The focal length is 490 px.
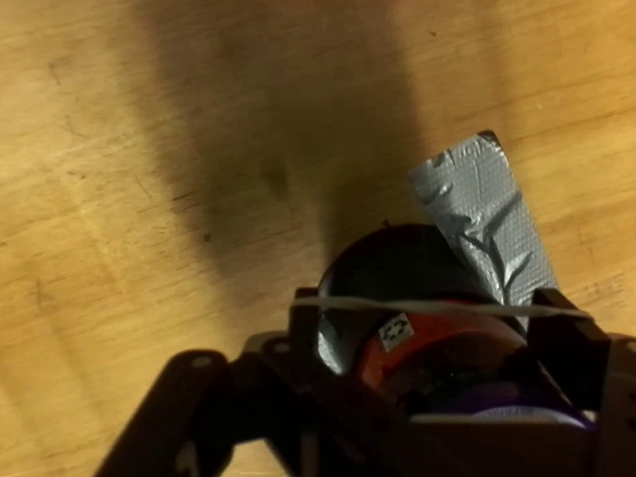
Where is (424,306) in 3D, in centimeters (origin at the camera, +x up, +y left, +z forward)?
(-2.6, -4.1, 18.4)

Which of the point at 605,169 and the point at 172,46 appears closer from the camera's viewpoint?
the point at 172,46

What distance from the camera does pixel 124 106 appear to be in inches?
9.14

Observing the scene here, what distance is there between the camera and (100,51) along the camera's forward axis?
226 mm

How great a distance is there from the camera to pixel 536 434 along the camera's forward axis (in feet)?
0.290

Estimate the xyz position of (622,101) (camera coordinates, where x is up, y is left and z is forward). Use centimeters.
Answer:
(7.0, -15.5, 24.3)

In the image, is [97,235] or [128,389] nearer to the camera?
[97,235]

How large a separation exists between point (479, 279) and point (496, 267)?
0.011m

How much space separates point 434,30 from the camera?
23.0 cm

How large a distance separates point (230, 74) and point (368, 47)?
67mm

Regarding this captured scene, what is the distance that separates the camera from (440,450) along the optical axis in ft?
0.241

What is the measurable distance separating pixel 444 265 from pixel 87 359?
7.62 inches

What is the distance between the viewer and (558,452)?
84 millimetres

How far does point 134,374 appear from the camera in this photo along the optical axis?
0.880 ft

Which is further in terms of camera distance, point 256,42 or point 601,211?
point 601,211

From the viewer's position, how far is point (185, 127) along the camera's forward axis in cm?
23.6

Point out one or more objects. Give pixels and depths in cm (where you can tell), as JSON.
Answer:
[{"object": "thin pale rubber band", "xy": [412, 305]}, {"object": "dark red-labelled cylindrical jar", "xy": [438, 328], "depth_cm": 16.8}]

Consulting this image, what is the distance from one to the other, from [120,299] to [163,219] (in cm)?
4.9
